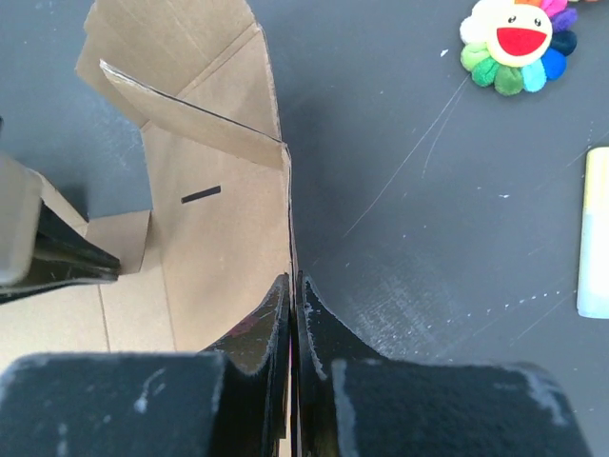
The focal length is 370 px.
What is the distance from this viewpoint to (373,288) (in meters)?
0.29

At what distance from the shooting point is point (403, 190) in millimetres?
278

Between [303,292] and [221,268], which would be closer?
[303,292]

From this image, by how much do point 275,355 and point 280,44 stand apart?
0.875 ft

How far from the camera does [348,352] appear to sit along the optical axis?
0.08 m

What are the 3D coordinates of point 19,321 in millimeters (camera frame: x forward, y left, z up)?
(319, 247, -78)

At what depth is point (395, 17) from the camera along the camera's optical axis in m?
0.27

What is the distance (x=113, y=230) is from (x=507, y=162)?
0.31m

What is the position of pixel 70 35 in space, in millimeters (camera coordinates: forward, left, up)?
(302, 191, 161)

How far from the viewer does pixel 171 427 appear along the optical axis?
3.0cm

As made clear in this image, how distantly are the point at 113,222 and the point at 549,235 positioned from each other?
1.102 ft

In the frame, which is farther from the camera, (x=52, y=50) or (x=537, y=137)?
(x=52, y=50)

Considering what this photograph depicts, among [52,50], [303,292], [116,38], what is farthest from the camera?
[52,50]

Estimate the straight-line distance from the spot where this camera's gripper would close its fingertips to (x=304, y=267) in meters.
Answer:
0.14

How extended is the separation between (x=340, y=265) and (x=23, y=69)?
0.31 meters

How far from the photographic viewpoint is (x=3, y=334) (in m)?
0.32

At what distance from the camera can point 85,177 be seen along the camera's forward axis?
12.12 inches

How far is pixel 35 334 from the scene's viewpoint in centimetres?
31.7

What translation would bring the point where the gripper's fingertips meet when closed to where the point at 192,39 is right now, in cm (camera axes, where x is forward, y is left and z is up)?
(4.6, 5.5, 12.1)

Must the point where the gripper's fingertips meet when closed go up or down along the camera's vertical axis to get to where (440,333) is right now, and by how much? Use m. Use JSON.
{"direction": "down", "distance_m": 0.057}

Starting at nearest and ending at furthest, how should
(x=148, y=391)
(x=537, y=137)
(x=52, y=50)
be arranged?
(x=148, y=391) → (x=537, y=137) → (x=52, y=50)

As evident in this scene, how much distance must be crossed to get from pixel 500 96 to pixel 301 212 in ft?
0.55

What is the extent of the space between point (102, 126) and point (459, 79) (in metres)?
0.28

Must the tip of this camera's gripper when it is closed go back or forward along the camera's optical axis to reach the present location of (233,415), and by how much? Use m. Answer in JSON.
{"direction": "back", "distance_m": 0.114}

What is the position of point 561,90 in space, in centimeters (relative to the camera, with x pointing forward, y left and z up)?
(26.1, -18.2, 10.0)

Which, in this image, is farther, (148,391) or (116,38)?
(116,38)

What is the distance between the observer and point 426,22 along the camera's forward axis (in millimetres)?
268
